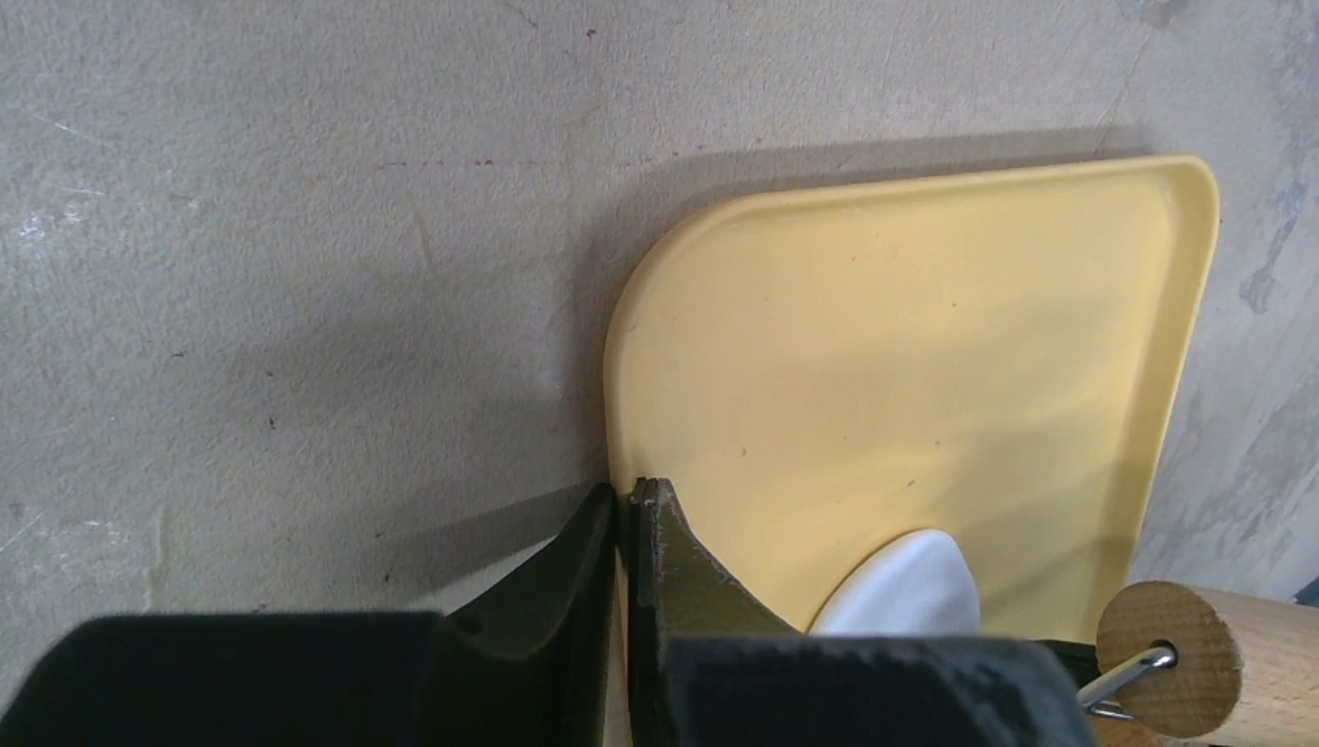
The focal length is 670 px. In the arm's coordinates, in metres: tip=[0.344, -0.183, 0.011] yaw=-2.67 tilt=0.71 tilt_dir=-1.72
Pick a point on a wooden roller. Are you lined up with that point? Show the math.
Wooden roller: at (1234, 696)
Going straight down, the gripper lands at: (627, 482)
Offset right in the picture ~ 0.117 m
Offset up in the picture ~ -0.045 m
Picture right, in the arm's axes = (cos(yaw), sin(yaw)) = (cos(-2.67), sin(-2.67)) = (-0.891, -0.454)
Picture up, in the arm's axes = (-sin(yaw), cos(yaw)) = (0.454, -0.891)
Move = offset right * picture right + offset up * picture up = 0.117 * (-0.891, -0.454) + (-0.045) * (0.454, -0.891) = (-0.125, -0.013) m
Target = tip + move = (0.344, -0.183) + (-0.125, -0.013) = (0.219, -0.196) m
Length of the move = sqrt((-0.125)**2 + (-0.013)**2) = 0.126 m
Lined up (within 0.02 m)? 0.126 >= 0.02, so no
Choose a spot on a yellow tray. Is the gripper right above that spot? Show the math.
Yellow tray: at (895, 354)
Going straight down, the gripper lands at: (627, 482)
Offset right in the picture ~ 0.080 m
Offset up in the picture ~ 0.021 m
Picture right, in the arm's axes = (cos(yaw), sin(yaw)) = (cos(-2.67), sin(-2.67)) = (-0.891, -0.454)
Picture up, in the arm's axes = (-sin(yaw), cos(yaw)) = (0.454, -0.891)
Move = offset right * picture right + offset up * picture up = 0.080 * (-0.891, -0.454) + 0.021 * (0.454, -0.891) = (-0.062, -0.055) m
Target = tip + move = (0.344, -0.183) + (-0.062, -0.055) = (0.282, -0.238) m
Length of the move = sqrt((-0.062)**2 + (-0.055)**2) = 0.083 m
Lined up (within 0.02 m)? 0.083 >= 0.02, so no
